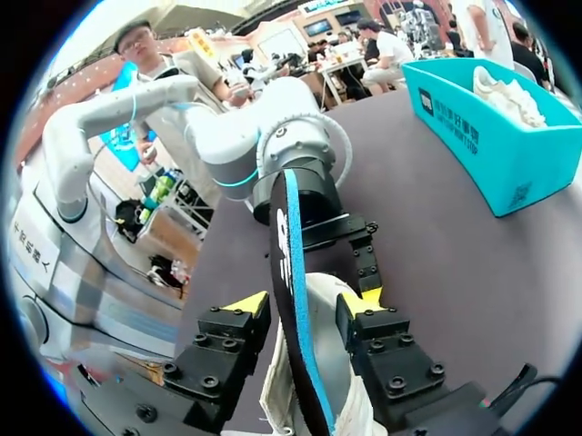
Camera-to-point at (167, 291) range (cm)? 156.9
Camera-to-point at (240, 351) range (cm)? 6.3
Camera-to-point at (332, 155) range (cm)? 23.5
Camera-to-point at (307, 107) range (cm)? 23.7
